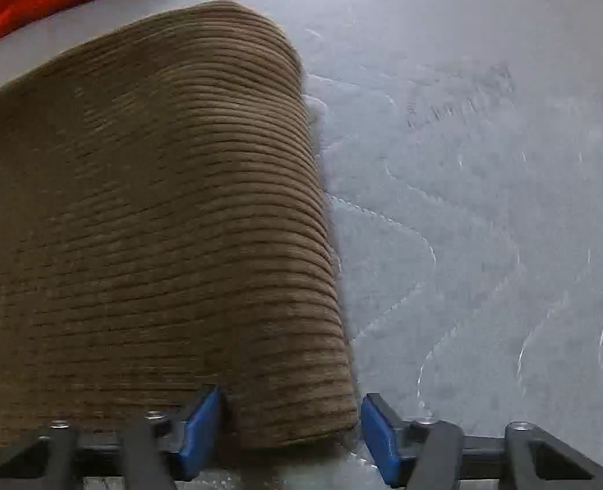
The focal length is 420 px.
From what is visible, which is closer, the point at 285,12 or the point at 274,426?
the point at 274,426

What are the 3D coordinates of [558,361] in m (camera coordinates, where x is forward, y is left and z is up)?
(0.162, -0.113, -0.047)

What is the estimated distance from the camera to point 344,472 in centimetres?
14.5

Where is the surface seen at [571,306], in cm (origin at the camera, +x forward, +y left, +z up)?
(17.9, -13.0, -2.6)

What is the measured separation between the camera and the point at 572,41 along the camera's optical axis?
1.320 feet

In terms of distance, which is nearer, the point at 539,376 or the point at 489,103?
the point at 539,376

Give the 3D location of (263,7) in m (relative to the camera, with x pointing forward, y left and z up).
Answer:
(0.497, 0.045, 0.307)

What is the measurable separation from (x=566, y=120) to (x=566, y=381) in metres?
0.247

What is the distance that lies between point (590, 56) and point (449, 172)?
31.7cm

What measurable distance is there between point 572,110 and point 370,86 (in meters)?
0.181

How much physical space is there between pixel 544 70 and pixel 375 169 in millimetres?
248

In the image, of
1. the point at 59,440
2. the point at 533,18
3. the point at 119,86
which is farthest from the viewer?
the point at 533,18

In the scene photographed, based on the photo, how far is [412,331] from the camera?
0.183 m

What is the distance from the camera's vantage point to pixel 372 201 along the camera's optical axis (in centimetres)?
24.9

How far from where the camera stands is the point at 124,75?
0.646 feet

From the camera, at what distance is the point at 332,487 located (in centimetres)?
14.2

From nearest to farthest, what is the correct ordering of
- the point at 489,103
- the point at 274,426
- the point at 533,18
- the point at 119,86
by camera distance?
the point at 274,426, the point at 119,86, the point at 489,103, the point at 533,18

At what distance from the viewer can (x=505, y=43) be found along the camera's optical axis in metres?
0.394

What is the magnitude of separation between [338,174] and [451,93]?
0.147m

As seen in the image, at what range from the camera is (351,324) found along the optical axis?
0.189m

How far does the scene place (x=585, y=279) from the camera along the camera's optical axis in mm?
189

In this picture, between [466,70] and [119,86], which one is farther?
[466,70]

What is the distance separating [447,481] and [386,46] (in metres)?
0.409
